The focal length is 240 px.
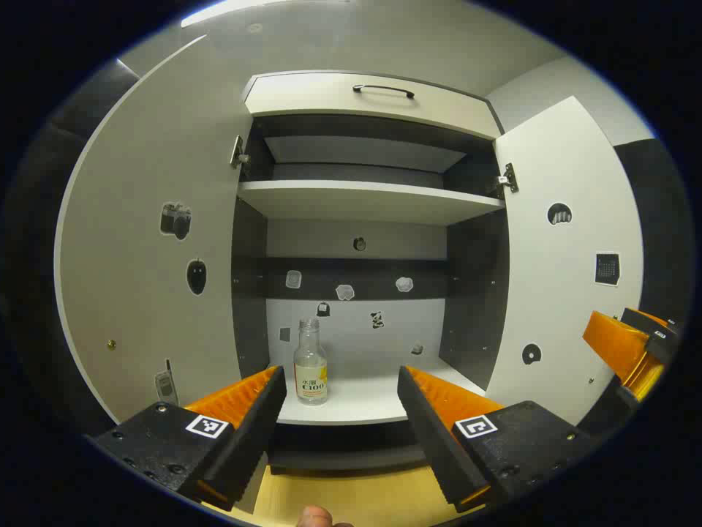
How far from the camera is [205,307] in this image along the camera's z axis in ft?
0.723

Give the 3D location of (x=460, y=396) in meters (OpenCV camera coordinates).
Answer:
(0.059, 0.080, 0.096)

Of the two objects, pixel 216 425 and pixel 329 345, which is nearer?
pixel 216 425

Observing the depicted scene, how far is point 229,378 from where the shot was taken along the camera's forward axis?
25.2 cm

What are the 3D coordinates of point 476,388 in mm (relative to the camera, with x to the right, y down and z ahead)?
(268, 296, 375)

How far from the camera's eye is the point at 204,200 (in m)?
0.214

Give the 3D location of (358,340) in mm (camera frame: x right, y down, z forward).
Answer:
(21, 224, 568)

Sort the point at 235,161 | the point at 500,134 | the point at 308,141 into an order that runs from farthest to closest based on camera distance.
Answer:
the point at 308,141 > the point at 500,134 > the point at 235,161

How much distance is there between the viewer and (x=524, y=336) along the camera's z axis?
285 millimetres

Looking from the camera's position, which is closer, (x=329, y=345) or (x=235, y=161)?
(x=235, y=161)

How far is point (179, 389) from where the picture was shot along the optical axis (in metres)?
0.139

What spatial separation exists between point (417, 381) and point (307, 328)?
285mm

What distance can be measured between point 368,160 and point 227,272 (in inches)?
18.27

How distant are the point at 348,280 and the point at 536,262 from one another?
1.371 ft

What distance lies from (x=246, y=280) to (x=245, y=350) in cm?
14.9

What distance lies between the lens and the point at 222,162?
0.242 meters

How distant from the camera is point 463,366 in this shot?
45.4cm

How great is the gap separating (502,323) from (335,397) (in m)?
0.358

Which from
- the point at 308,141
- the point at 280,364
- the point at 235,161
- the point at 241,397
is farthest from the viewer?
the point at 280,364

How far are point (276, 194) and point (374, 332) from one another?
435 millimetres

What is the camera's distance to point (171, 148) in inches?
5.30

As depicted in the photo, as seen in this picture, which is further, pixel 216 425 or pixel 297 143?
pixel 297 143

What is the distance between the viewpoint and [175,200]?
6.29 inches
